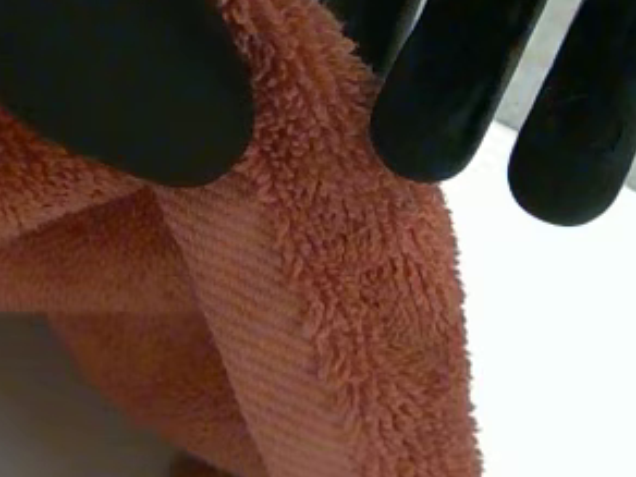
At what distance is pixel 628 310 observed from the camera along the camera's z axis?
16.83 inches

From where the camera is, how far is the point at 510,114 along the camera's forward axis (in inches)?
25.05

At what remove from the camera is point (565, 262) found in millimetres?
452

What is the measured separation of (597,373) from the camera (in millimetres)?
355

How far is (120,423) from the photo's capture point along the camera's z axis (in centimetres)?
22.9
